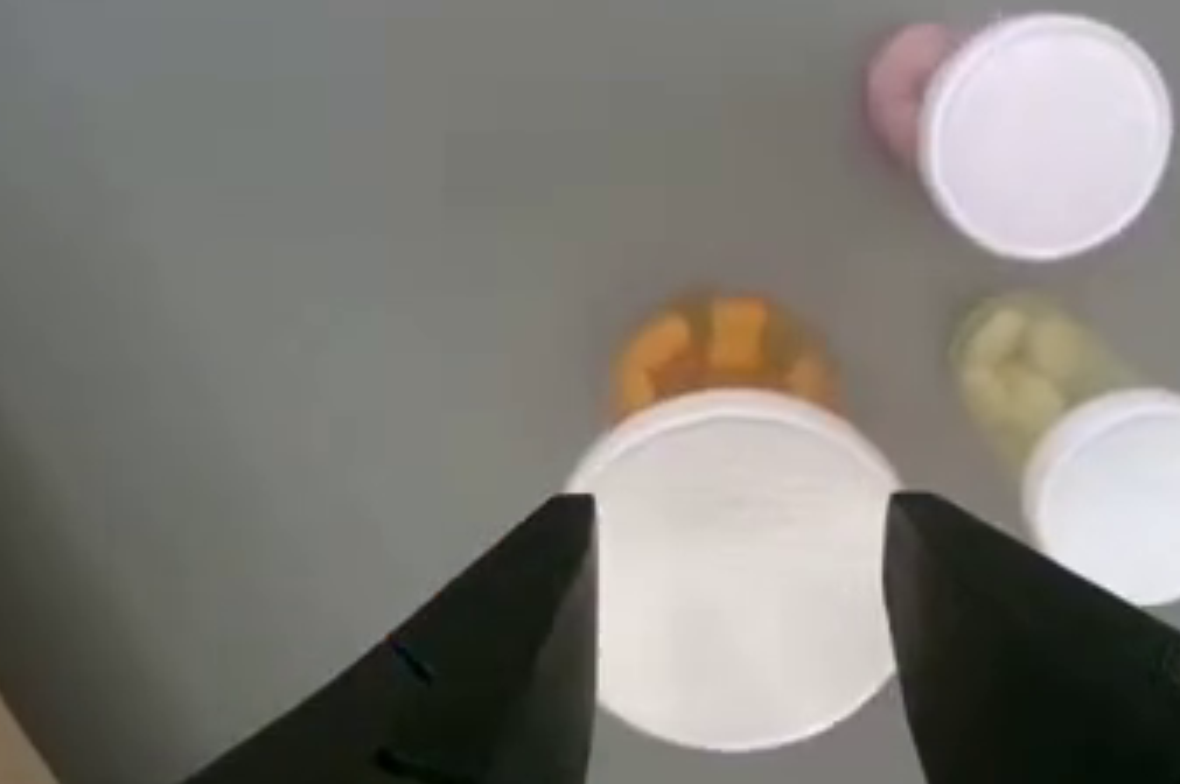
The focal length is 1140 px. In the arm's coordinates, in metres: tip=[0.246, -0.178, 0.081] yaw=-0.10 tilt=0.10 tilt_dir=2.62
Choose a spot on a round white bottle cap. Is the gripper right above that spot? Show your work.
Round white bottle cap: pixel (1143, 488)
Where the gripper would land: (770, 474)
Error right in the picture ≈ 0.045 m
Error up in the picture ≈ -0.004 m
Picture right, in the arm's axes = (cos(yaw), sin(yaw)) = (cos(-0.10), sin(-0.10)) = (0.995, -0.100)
Picture up, in the arm's axes = (-sin(yaw), cos(yaw)) = (0.100, 0.995)
Move = error right × picture right + error up × picture up = 0.045 × (0.995, -0.100) + (-0.004) × (0.100, 0.995) = (0.044, -0.008) m
New position = tip + move = (0.246, -0.178) + (0.044, -0.008) = (0.290, -0.186) m
Distance to move = √(0.044² + (-0.008)²) = 0.045 m
Lined up (within 0.02 m)? 0.045 ≥ 0.02, so no
